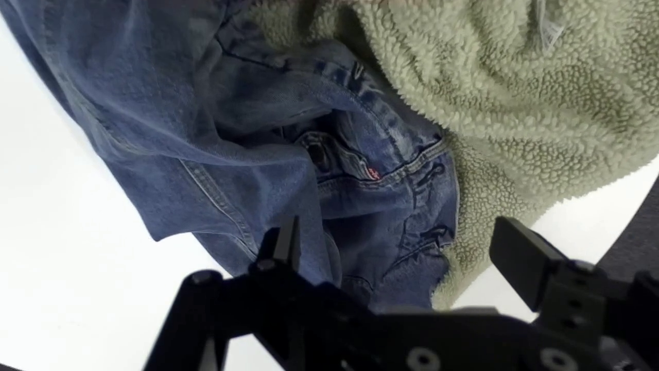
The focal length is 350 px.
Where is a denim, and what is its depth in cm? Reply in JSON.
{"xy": [248, 135], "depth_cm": 27.0}
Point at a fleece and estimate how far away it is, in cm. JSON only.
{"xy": [529, 73], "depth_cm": 25.6}
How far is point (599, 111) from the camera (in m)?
0.247
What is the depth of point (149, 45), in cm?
19.6
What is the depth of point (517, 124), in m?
0.246
